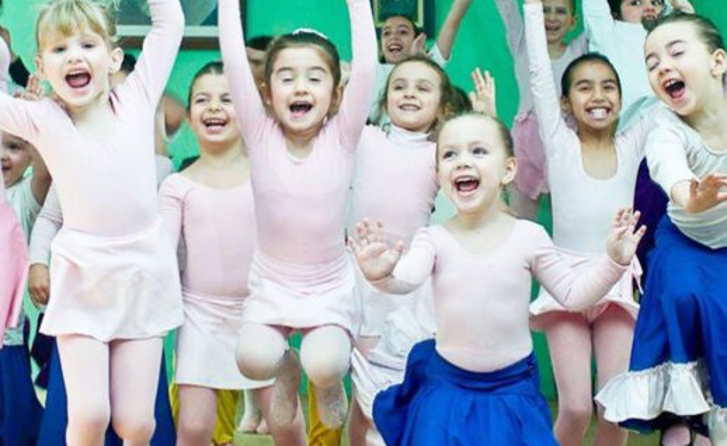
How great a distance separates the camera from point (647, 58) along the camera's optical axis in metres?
3.34

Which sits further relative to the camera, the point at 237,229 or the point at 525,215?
the point at 525,215

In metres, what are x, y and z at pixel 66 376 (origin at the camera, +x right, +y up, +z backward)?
(-0.65, -0.34, -3.20)

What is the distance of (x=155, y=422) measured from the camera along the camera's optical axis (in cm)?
351

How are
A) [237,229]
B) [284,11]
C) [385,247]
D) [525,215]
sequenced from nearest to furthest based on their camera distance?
[385,247] < [237,229] < [525,215] < [284,11]

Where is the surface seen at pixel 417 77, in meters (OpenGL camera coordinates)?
(0.15, 0.40, -3.97)

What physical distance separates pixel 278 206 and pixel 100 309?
502mm

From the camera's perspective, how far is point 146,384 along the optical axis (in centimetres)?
324

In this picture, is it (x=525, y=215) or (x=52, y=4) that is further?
(x=525, y=215)

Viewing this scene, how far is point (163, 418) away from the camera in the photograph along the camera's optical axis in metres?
3.78

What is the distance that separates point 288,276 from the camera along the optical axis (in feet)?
11.3

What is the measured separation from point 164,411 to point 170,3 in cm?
110

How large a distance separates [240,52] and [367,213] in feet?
2.17

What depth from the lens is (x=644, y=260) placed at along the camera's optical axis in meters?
4.09

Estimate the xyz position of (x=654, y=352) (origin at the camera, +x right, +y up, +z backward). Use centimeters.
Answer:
(65, -29, -326)

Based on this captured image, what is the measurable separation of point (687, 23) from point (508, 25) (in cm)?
160

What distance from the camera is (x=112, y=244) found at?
3.20 metres

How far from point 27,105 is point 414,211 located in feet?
3.62

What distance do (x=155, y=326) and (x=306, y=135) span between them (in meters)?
0.60

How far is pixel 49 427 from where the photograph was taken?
367cm

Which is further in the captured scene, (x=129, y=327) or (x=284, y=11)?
(x=284, y=11)

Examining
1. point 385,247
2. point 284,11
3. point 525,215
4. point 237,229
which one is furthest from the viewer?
point 284,11

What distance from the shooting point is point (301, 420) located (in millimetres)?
3543
